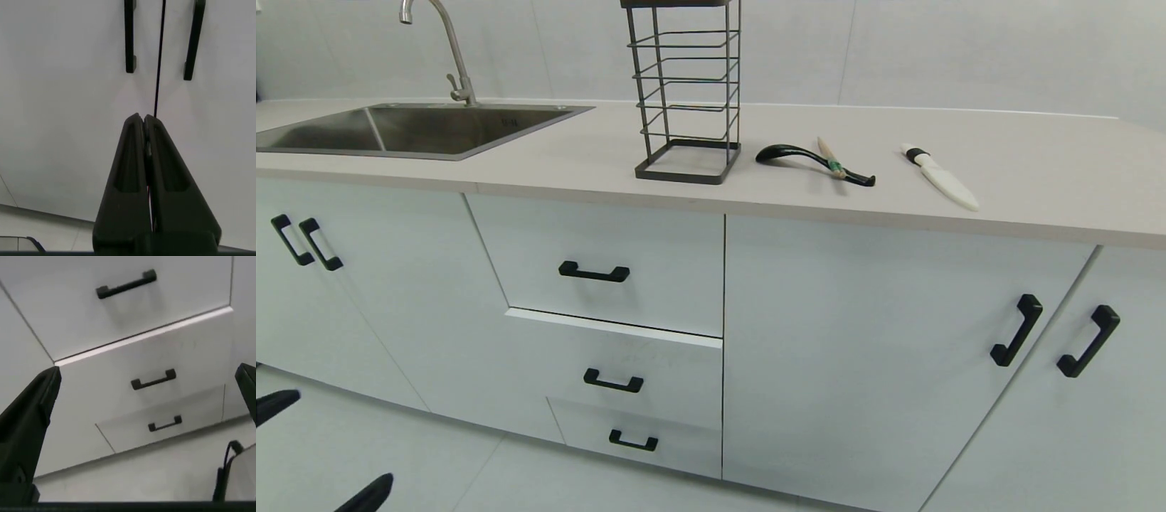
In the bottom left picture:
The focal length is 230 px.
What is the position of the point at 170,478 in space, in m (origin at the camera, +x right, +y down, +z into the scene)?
(0.145, 0.315, 0.774)

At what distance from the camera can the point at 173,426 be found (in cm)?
71.9

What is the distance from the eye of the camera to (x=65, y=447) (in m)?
0.70

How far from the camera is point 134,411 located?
62.9 cm

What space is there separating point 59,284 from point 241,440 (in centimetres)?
73.8

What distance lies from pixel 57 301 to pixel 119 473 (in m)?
0.63

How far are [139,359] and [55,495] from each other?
2.069 feet

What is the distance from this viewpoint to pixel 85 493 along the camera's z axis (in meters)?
0.82

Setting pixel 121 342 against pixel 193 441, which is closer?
pixel 121 342

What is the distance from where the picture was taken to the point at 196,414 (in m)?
0.70

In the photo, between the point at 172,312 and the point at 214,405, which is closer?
the point at 172,312

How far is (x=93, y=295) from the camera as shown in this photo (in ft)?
1.32

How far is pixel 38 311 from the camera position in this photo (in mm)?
408

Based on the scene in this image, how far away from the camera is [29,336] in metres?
0.44

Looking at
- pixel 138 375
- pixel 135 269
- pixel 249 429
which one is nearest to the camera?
pixel 135 269

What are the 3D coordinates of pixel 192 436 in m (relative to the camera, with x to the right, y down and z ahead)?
(0.238, 0.190, 0.844)

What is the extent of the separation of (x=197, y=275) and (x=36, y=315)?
287 mm

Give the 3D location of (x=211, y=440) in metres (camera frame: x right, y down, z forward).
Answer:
(0.296, 0.200, 0.818)

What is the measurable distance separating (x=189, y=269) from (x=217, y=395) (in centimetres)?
37.0

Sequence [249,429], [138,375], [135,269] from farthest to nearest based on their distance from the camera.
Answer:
[249,429] → [138,375] → [135,269]

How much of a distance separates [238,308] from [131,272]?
0.23 m

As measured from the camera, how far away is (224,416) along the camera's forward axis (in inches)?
28.88

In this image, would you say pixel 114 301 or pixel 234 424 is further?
pixel 234 424
